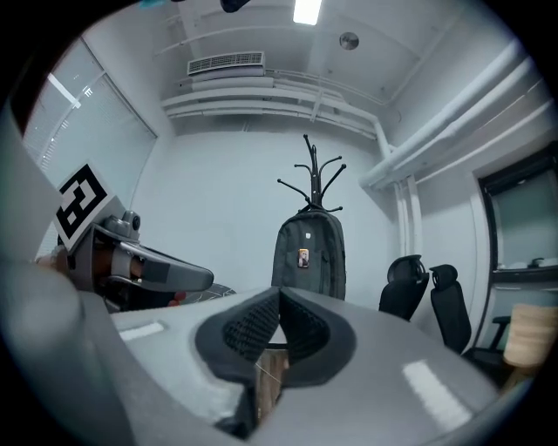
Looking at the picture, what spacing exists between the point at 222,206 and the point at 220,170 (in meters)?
0.45

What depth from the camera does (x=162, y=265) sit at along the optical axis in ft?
0.29

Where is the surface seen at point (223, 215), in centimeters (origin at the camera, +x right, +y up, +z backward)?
(-58.4, 5.6, -129.5)

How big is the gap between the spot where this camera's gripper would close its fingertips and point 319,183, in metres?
0.64

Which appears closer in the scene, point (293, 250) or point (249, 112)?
point (293, 250)

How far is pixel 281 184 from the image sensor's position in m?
1.41

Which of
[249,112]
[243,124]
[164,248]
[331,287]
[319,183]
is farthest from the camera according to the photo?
[243,124]

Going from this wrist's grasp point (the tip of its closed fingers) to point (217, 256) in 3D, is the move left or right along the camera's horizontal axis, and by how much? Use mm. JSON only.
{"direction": "left", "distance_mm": 618}

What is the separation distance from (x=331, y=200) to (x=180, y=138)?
230.4 cm

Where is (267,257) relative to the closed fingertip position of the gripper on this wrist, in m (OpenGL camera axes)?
(-0.119, -0.301, -1.139)

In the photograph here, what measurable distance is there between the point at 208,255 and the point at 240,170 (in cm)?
98.7

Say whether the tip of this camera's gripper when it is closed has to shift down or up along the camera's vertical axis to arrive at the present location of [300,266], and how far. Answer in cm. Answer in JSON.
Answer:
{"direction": "down", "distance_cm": 13.2}

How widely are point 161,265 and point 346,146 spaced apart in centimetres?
214.2

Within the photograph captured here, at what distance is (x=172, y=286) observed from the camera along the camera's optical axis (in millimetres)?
94

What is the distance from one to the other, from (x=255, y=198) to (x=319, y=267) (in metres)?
1.05

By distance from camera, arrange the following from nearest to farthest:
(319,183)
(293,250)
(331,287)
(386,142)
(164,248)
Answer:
1. (331,287)
2. (293,250)
3. (319,183)
4. (386,142)
5. (164,248)

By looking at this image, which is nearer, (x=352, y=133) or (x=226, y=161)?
(x=226, y=161)

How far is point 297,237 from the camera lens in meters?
0.56

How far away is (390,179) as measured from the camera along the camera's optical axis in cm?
122.5

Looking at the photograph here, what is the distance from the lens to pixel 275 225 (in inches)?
51.63

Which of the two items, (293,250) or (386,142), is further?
(386,142)

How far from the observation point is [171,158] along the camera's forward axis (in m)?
1.40

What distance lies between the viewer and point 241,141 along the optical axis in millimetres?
1492

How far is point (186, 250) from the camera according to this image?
1.20 meters

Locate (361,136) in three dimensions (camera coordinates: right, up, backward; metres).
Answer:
(1.287, 1.345, -1.673)

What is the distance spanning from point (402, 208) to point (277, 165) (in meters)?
1.50

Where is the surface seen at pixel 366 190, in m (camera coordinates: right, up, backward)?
(1.117, 0.398, -1.498)
